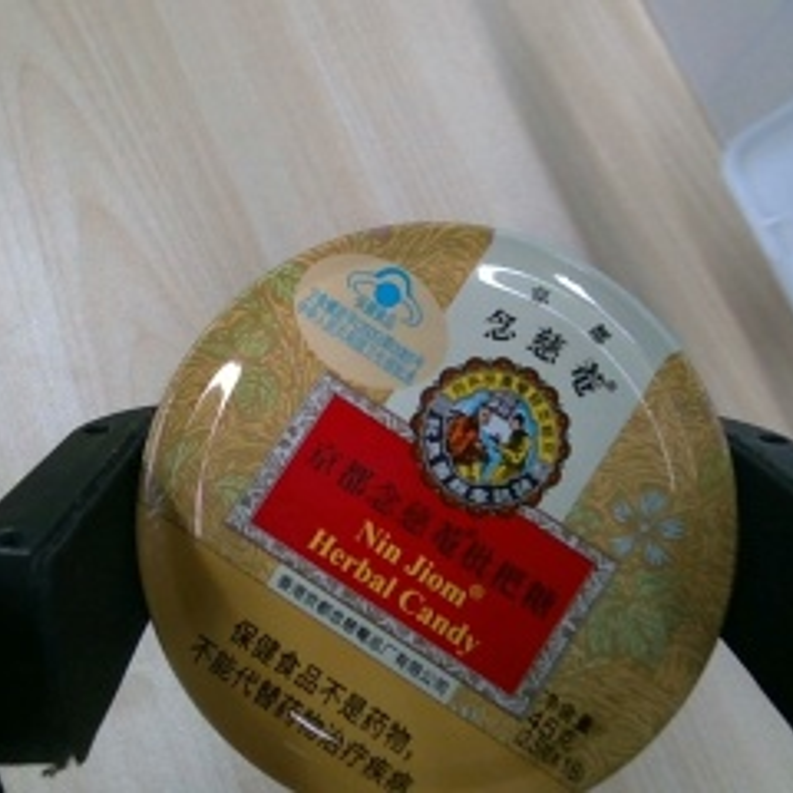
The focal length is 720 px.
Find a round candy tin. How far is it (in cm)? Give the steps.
Pixel: (434, 536)
Opposite edges: (143, 507), (735, 507)
Size in the image = 735 - 143 = 592 px
Physical size ≈ 6.7 cm
Depth = focal length × physical size / size in the image = 720 × 6.7 / 592 = 8.1 cm
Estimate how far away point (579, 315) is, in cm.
7.9
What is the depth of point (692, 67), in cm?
19.4
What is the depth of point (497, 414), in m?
0.08
